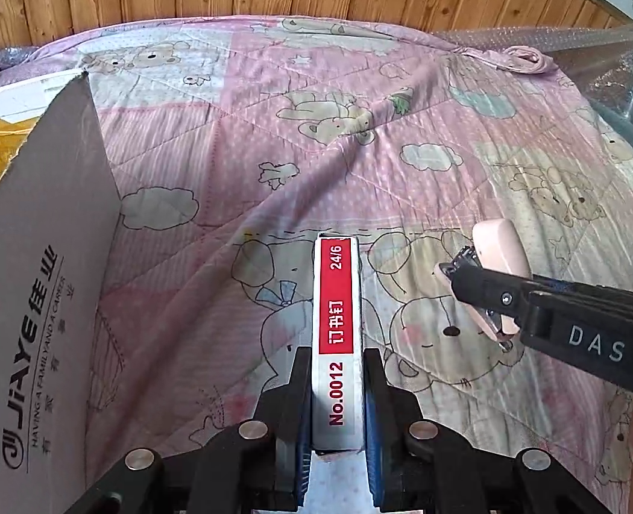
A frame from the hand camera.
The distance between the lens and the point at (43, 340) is 0.137 metres.
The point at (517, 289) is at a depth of 0.140 metres.
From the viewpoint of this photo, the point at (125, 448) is 0.168 metres away.
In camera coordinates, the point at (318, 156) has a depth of 0.313 metres.
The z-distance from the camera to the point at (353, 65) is 0.451 metres.
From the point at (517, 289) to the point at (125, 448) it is 0.216 metres.
